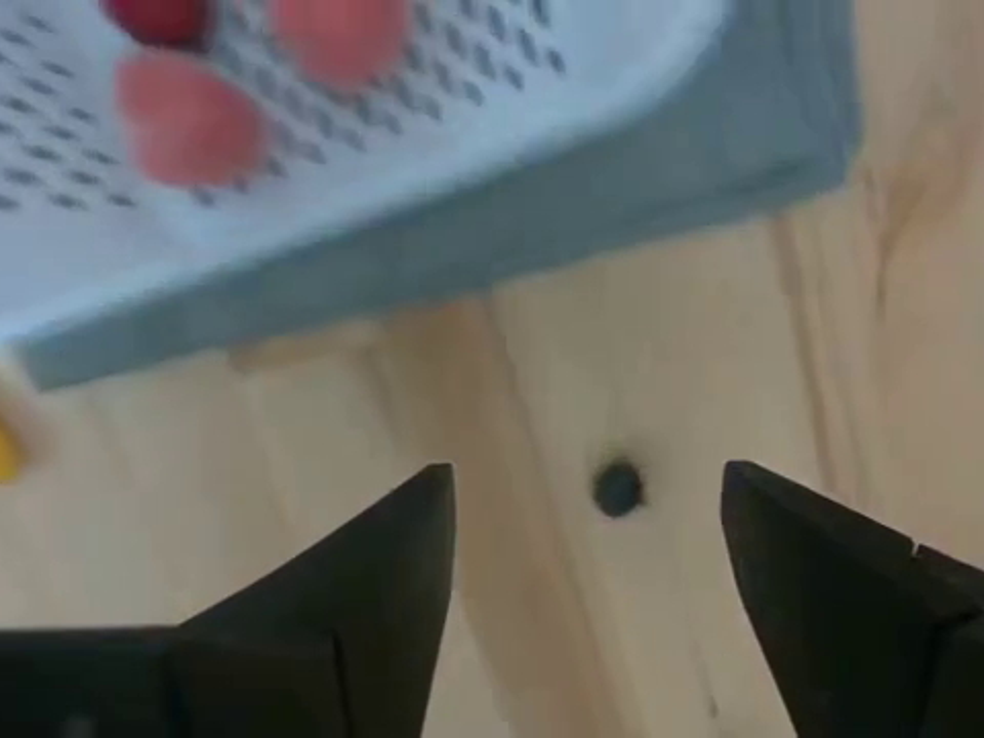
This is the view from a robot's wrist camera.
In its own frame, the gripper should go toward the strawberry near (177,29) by nine centimetres to the left and eight centimetres up.
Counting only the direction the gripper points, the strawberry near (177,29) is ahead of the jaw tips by eight centimetres.
